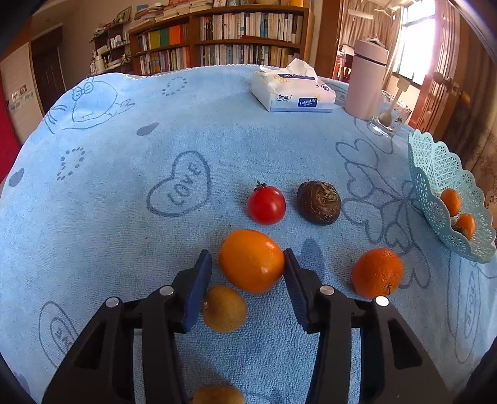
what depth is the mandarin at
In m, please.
0.094m
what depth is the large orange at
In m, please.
0.100m
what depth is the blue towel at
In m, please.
0.125m
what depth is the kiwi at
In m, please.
0.088m
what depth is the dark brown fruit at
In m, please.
0.140m
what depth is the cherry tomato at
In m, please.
0.136m
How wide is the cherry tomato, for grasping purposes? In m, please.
0.029m
